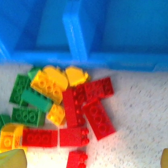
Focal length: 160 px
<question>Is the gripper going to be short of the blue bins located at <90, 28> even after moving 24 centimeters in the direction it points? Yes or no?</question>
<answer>no</answer>
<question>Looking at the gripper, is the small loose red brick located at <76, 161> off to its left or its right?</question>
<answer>My answer: left.</answer>
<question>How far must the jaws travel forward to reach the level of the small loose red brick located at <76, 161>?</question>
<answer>Around 108 millimeters forward.</answer>
